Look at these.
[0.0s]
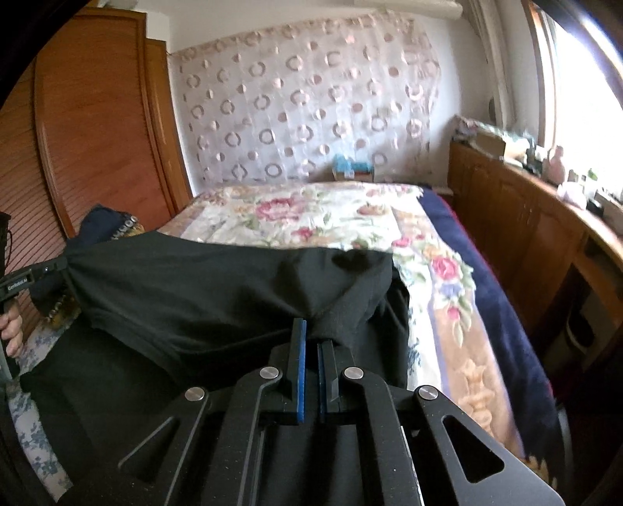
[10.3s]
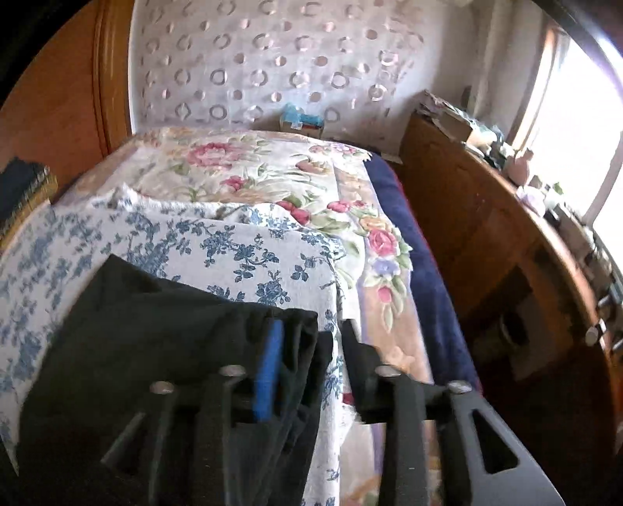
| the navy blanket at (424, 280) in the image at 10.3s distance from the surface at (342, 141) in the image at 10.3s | 1.5 meters. |
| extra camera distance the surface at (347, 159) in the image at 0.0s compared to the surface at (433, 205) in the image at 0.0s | 0.7 meters. |
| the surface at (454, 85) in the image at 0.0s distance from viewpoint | 1.3 meters. |
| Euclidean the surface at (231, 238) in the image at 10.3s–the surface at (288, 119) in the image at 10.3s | 1.6 meters. |
